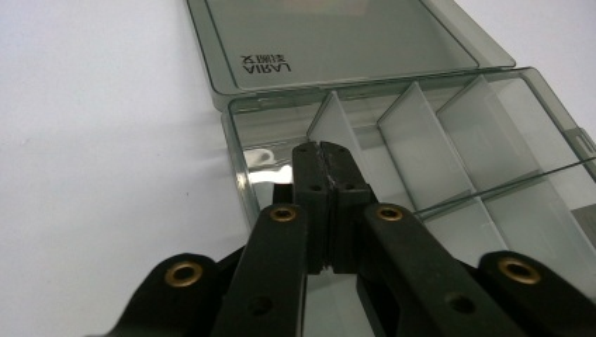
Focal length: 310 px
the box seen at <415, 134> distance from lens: 0.16 meters.
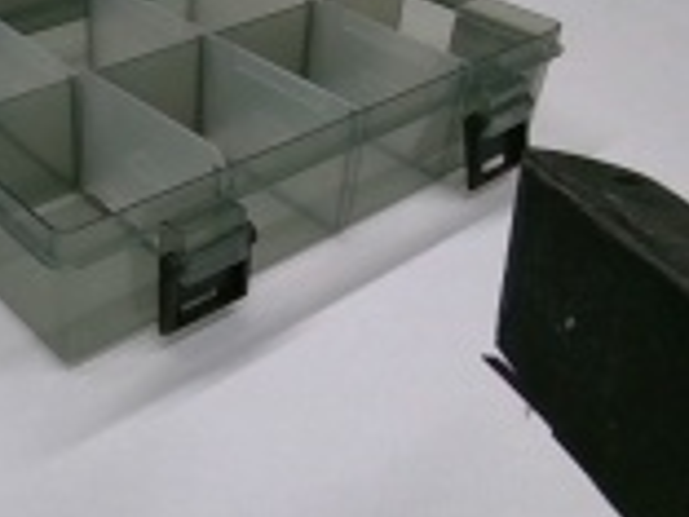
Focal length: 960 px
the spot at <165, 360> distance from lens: 0.24 meters.
